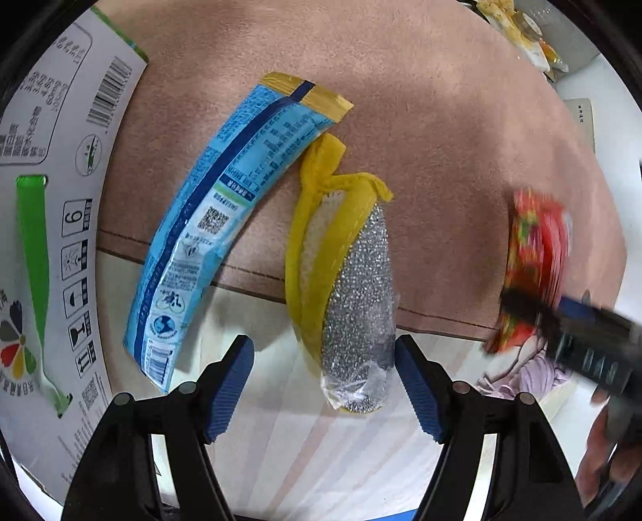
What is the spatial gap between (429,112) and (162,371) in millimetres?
203

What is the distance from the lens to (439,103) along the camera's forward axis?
0.348 feet

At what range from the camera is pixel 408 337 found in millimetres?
105

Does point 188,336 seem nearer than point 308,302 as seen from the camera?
No

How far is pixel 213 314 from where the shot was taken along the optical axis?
0.126 meters

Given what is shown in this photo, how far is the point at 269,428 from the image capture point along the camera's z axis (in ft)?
0.528

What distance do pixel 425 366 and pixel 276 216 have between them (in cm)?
9.4

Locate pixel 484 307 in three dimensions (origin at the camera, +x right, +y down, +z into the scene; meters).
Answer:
(0.121, 0.026, 0.154)

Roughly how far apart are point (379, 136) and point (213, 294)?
12.0cm

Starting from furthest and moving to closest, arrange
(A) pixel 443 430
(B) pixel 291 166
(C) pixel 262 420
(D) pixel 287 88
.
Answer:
(C) pixel 262 420
(B) pixel 291 166
(D) pixel 287 88
(A) pixel 443 430

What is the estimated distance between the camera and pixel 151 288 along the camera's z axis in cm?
9.2

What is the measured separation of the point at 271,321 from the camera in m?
0.132

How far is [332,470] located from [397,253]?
0.232 metres

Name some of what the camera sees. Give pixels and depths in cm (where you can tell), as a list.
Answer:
- pinkish-brown rug [421,100]: 10.5 cm
- grey cushion [569,31]

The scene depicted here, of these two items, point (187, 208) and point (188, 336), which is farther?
point (188, 336)

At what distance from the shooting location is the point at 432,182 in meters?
0.121

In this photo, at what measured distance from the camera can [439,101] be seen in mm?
106

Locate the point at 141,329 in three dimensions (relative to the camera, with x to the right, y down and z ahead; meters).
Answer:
(-0.090, 0.029, 0.096)
